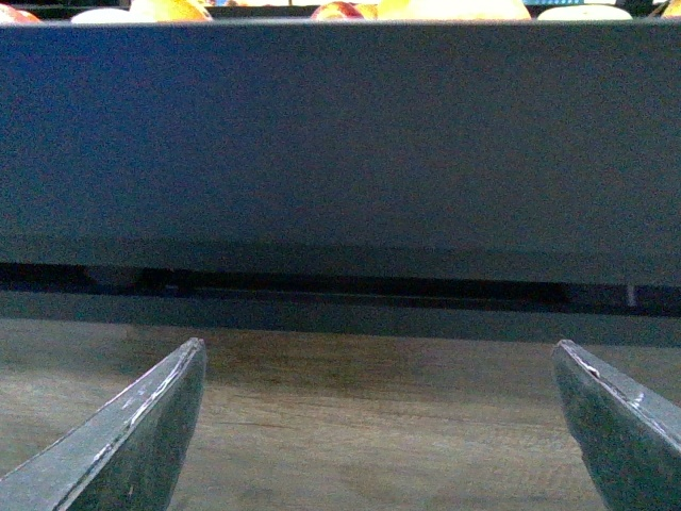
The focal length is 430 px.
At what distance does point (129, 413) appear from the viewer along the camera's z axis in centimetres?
7.2

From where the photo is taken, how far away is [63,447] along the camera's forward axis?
6.5cm

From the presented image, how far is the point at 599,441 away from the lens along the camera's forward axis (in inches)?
3.30

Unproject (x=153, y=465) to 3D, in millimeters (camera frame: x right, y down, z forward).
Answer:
(-34, 38, 77)

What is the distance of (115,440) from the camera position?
0.07 metres

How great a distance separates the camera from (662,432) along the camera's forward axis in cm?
6.9

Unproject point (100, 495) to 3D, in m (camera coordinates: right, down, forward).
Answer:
(-0.036, 0.035, 0.063)

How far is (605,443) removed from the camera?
3.23 inches

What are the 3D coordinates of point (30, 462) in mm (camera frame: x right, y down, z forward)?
(-46, 30, 62)

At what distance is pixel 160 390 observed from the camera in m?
0.08

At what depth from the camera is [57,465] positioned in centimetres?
6.1

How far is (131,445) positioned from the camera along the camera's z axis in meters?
0.07
